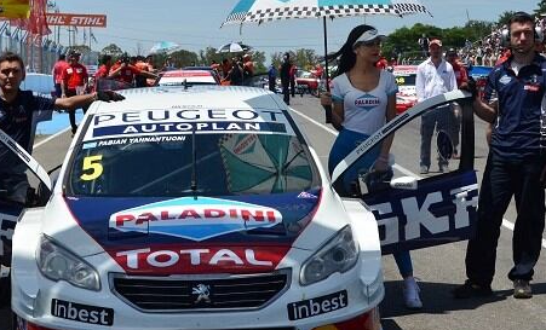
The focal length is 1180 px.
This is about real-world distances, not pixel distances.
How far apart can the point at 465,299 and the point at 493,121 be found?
4.02 feet

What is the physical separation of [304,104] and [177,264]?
3775 cm

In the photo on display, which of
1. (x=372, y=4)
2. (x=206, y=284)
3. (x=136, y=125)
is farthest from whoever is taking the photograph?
(x=372, y=4)

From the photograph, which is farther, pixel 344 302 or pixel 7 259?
pixel 7 259

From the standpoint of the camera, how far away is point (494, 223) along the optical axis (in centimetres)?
810

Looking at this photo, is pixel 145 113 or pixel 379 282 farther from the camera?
pixel 145 113

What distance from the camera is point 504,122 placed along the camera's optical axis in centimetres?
800

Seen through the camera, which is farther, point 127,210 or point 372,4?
point 372,4

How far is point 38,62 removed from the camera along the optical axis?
5768 centimetres

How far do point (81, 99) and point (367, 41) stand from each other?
1957 millimetres

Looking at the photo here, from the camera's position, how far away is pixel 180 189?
6.67 meters

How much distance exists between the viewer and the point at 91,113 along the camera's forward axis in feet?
25.0

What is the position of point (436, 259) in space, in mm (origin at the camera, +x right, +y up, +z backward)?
(1345, -778, -9819)

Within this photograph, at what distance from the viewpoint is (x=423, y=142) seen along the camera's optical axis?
27.9 ft

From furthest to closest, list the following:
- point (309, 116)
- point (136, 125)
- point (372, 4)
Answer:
1. point (309, 116)
2. point (372, 4)
3. point (136, 125)

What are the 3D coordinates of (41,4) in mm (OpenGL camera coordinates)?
(-11371, 7923, -57588)

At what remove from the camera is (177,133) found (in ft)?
23.2

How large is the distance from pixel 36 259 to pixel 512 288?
3.74 m

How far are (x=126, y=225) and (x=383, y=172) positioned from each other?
230cm

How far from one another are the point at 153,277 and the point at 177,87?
2.99 metres

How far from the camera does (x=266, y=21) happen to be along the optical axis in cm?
975

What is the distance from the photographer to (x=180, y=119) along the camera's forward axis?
7.22 m

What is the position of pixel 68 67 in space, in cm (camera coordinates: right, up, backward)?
(-412, 198, -2362)
